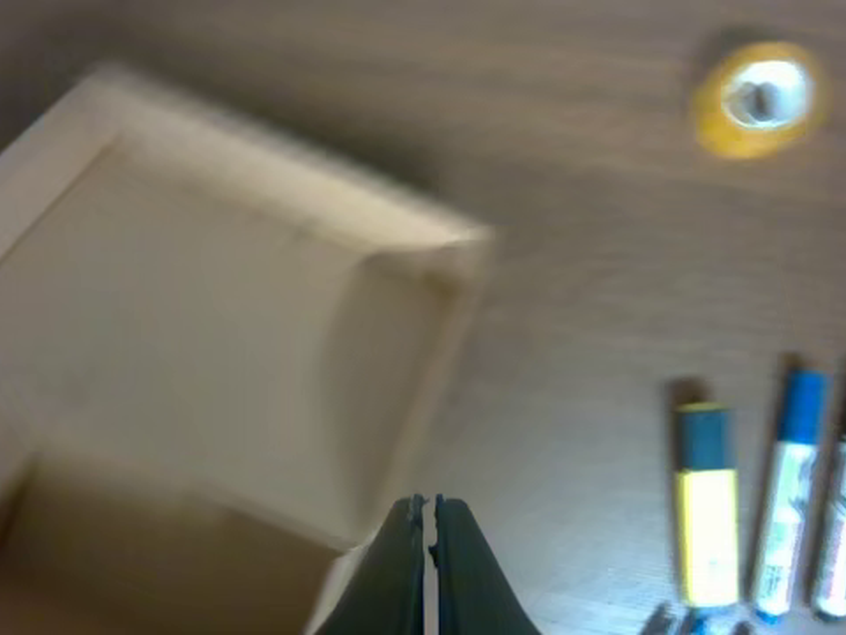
What width must the gripper clear to close on the tape roll? [mm] A rough figure will do. Answer: 76 millimetres
How far does the blue marker at column 797, row 441 lie from the point of view of this shot? [mm] A rough figure will do. Answer: 306 millimetres
